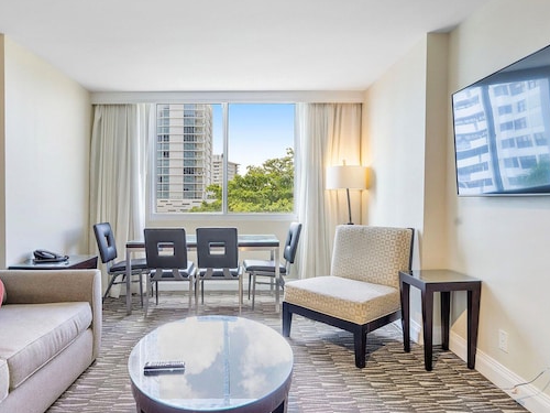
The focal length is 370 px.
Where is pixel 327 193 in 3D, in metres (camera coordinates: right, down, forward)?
(0.64, -0.16, 4.63)

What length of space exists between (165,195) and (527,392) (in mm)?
4020

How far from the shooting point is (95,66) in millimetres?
3478

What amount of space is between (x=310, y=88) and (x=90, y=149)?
9.16 ft

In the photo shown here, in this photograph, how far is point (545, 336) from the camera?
81.6 inches

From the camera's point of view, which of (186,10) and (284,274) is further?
(284,274)

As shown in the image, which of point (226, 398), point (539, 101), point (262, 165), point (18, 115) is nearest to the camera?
point (226, 398)

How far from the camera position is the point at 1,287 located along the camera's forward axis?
80.9 inches

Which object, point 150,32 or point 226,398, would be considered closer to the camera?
point 226,398

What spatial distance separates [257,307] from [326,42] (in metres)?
2.65

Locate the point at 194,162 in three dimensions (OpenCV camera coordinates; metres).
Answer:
(-1.08, -0.58, 4.79)

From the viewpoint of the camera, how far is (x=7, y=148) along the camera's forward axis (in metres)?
2.77

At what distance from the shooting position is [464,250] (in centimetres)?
277

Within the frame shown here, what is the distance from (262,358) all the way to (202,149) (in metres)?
3.50

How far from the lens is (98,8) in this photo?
2387 millimetres

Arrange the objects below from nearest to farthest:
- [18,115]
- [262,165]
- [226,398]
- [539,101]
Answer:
[226,398] < [539,101] < [18,115] < [262,165]

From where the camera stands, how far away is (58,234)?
3609 mm

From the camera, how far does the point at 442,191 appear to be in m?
3.02

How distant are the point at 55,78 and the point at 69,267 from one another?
1932 millimetres

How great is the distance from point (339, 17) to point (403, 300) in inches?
83.3

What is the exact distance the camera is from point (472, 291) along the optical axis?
255cm

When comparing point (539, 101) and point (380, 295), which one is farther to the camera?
point (380, 295)

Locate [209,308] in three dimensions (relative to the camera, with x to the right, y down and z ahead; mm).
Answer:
(-694, 1075, 3820)
